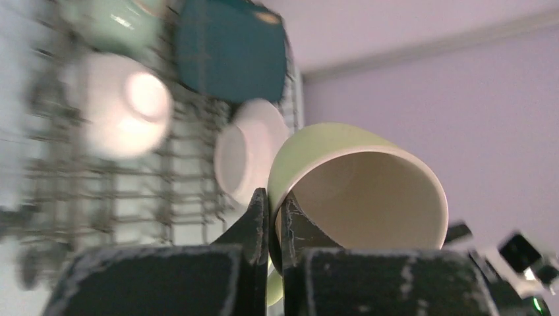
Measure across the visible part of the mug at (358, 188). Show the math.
Actual size ≈ 7.1 cm
Edges: (269, 199), (437, 179)
Apparent size = √((437 - 269)² + (199 - 179)²) = 169 px
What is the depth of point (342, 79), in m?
0.96
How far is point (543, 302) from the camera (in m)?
0.35
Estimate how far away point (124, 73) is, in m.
0.28
